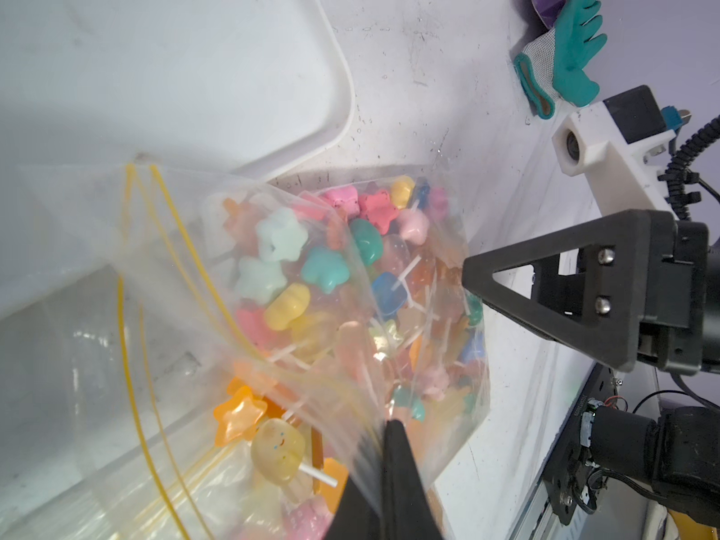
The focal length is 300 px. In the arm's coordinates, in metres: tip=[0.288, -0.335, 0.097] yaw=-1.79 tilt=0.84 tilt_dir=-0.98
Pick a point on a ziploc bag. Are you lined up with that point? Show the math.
Ziploc bag: pixel (401, 212)
Where the gripper would land if lowered vertically: (295, 385)
Error right in the image ≈ 0.051 m
Error up in the image ≈ 0.088 m
Image right, in the arm's axes = (cos(yaw), sin(yaw)) = (cos(-1.79), sin(-1.79)) = (-0.217, -0.976)
Image up, in the arm's axes = (-sin(yaw), cos(yaw)) = (0.976, -0.217)
Move = error right * image right + error up * image up = 0.051 * (-0.217, -0.976) + 0.088 * (0.976, -0.217) = (0.075, -0.069) m
New position = tip + move = (0.288, -0.335) + (0.075, -0.069) = (0.363, -0.404) m
Distance to move = sqrt(0.075^2 + (-0.069)^2) = 0.102 m
Lined up (within 0.02 m)? 0.102 >= 0.02, so no
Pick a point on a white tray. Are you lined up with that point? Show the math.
White tray: pixel (194, 85)
Where the gripper would land if lowered vertically: (295, 385)
Error right in the image ≈ -0.052 m
Error up in the image ≈ 0.126 m
Image right, in the arm's axes = (cos(yaw), sin(yaw)) = (cos(-1.79), sin(-1.79)) = (-0.217, -0.976)
Image up, in the arm's axes = (-sin(yaw), cos(yaw)) = (0.976, -0.217)
Move = error right * image right + error up * image up = -0.052 * (-0.217, -0.976) + 0.126 * (0.976, -0.217) = (0.134, 0.023) m
New position = tip + move = (0.288, -0.335) + (0.134, 0.023) = (0.422, -0.312) m
Distance to move = sqrt(0.134^2 + 0.023^2) = 0.136 m
Lined up (within 0.02 m)? 0.136 >= 0.02, so no
